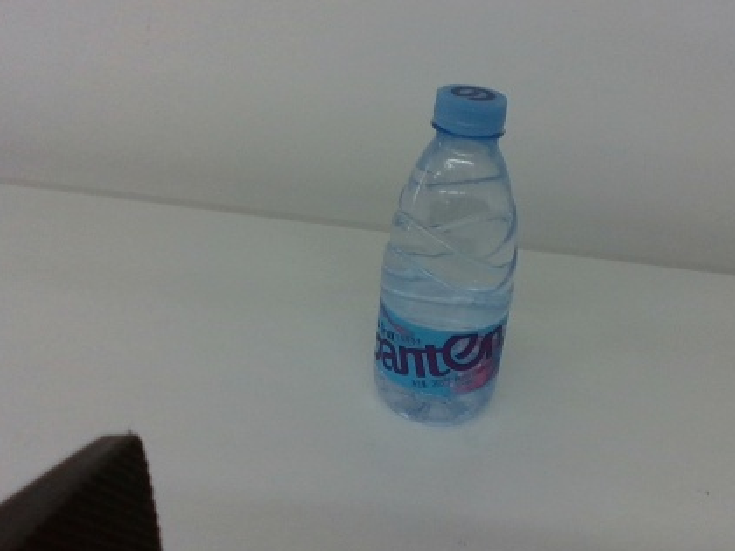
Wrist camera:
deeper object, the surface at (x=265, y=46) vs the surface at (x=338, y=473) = surface at (x=265, y=46)
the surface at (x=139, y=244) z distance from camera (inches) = 21.5
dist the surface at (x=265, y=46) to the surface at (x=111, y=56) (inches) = 4.6
